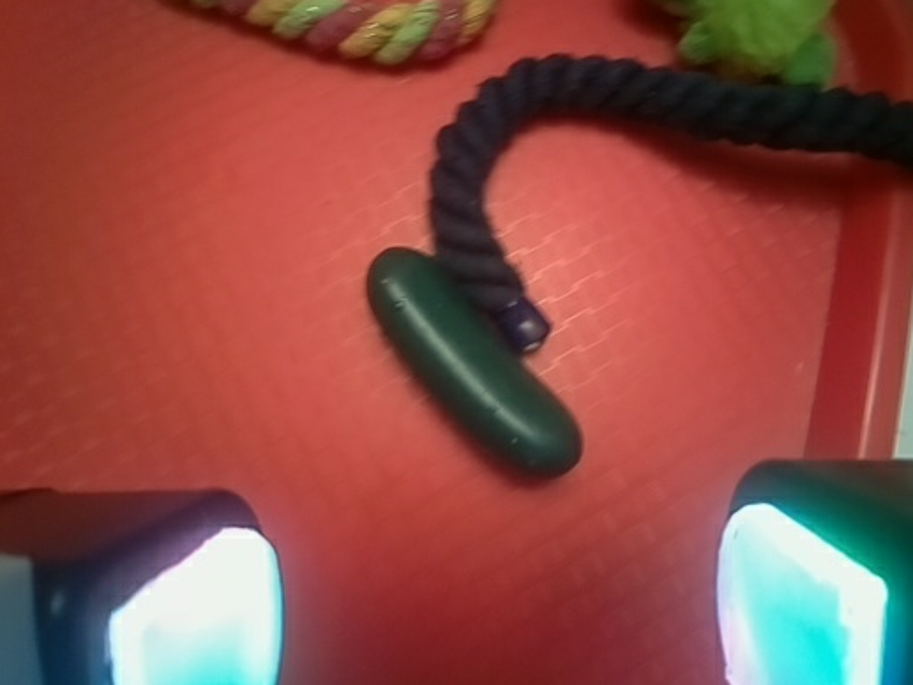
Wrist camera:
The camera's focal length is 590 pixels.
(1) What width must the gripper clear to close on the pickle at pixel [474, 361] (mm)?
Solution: Just about 24mm.
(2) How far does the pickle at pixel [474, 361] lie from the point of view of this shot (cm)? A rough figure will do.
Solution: 15cm, roughly.
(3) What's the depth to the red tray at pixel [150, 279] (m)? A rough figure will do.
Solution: Maybe 0.17m.
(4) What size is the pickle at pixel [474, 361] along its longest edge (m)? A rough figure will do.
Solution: 0.07m end to end.
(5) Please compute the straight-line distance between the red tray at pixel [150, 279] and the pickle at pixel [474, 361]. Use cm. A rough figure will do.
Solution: About 10cm.
